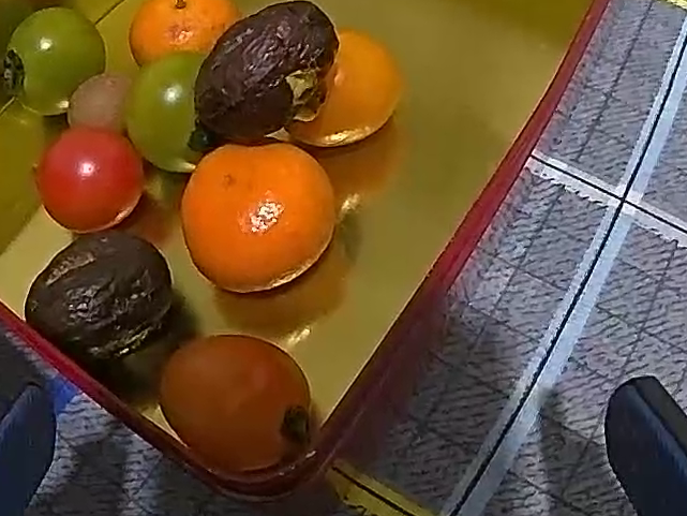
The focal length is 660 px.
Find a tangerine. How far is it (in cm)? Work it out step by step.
Location: (259, 215)
Edge pixels: (180, 221), (336, 213)
Span in the image = √((336 - 180)² + (221 - 213)²) = 156 px
Real span ≈ 3.9 cm
Distance = focal length × real span / span in the image = 660 × 3.9 / 156 = 16.5 cm
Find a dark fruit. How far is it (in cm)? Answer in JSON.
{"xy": [266, 70], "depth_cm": 15.1}
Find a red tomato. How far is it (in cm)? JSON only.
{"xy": [93, 172], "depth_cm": 17.5}
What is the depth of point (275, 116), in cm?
15.7
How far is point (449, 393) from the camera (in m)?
0.157
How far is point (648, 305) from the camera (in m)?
0.164
